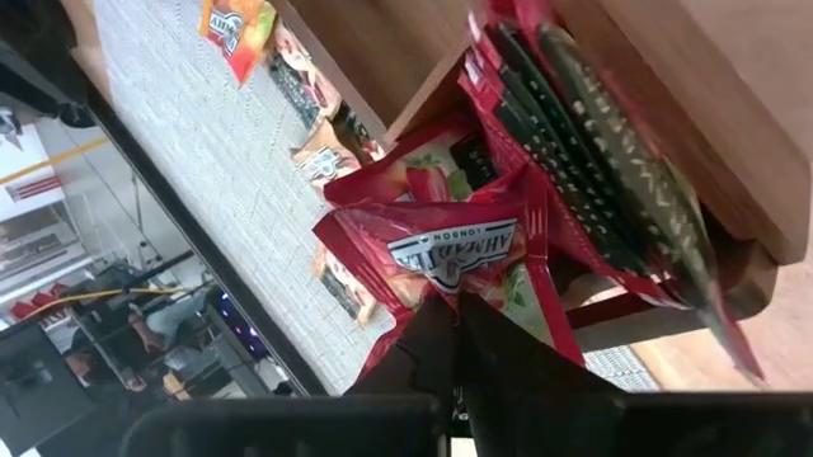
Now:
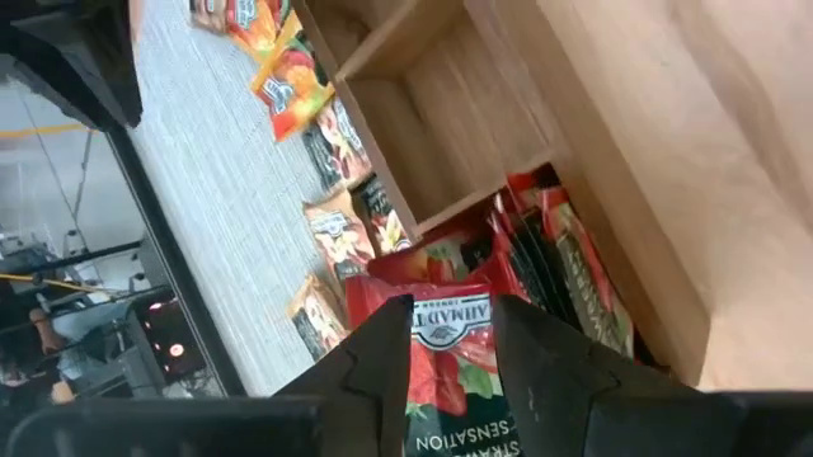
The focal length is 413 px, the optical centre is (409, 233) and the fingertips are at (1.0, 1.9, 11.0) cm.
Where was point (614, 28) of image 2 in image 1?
out of view
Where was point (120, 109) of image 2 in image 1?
[56, 88]
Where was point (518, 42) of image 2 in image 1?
out of view
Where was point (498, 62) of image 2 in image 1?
out of view
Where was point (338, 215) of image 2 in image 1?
[326, 152]
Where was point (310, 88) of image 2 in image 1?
[258, 10]
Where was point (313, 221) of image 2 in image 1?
[304, 166]
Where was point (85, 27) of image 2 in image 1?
out of view
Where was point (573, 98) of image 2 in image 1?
out of view
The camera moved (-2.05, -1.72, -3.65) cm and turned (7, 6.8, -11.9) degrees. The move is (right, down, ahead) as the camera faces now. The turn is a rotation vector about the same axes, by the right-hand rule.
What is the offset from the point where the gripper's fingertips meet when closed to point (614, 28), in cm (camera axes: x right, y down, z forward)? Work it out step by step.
Match in image 1: out of view, so can't triangulate
Estimated depth: about 14.8 cm
Right of the camera = (x - centre x) * depth / focal length = (614 - 409) * 14.8 / 413 = 7.3 cm
Down from the camera = (y - centre y) * depth / focal length = (28 - 233) * 14.8 / 413 = -7.3 cm
Offset = (right, down, depth) - fingertips = (7.3, -7.3, 14.8) - (1.0, 1.9, 11.0) = (6.3, -9.2, 3.8) cm
Between the fingers? no
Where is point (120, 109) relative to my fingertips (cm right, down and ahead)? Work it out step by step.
Match in image 1: (56, 88)
Lens distortion: small
Corrected for the turn = (56, 88) rotated by (-7, -6.8, 11.9) degrees = (19, 52)
Shift in x = 19 - 120 = -101 px
Pixels from centre = 19 - 409 = -390 px
Depth = (focal length * move right - pixels from centre * move ahead) / shift = (413 * (-2.05) - (-390) * (-3.65)) / (-101) = (-846.65 - 1423.5) / (-101) = -2270.15 / (-101) = 22.5 cm
Right of the camera: about -16.0 cm
Down from the camera: about -6.8 cm
Offset = (right, down, depth) - fingertips = (-16.0, -6.8, 22.5) - (1.0, 1.9, 11.0) = (-17.0, -8.7, 11.5) cm
Between the fingers? no
